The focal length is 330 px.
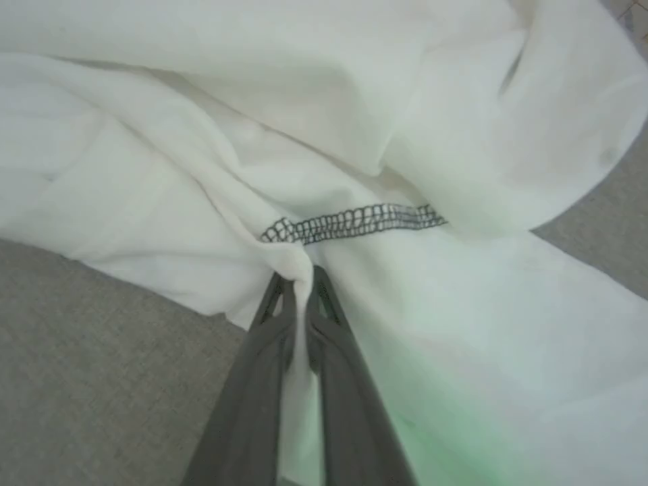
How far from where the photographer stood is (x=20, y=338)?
8.2 centimetres

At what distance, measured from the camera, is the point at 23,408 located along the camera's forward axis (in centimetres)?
7.8

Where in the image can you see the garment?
(124,169)

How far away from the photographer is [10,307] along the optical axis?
0.084 metres

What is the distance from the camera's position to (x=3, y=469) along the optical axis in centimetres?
7.5

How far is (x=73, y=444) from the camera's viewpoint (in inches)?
3.08

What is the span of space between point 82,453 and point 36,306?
4.3 centimetres

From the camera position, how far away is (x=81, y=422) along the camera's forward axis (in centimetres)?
8.0

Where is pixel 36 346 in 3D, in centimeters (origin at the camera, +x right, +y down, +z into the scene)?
(-8.0, 2.9, 8.3)

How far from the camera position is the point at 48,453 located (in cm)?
7.7

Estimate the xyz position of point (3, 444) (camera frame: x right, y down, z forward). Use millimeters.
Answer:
(-85, 54, 75)

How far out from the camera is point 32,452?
76 mm
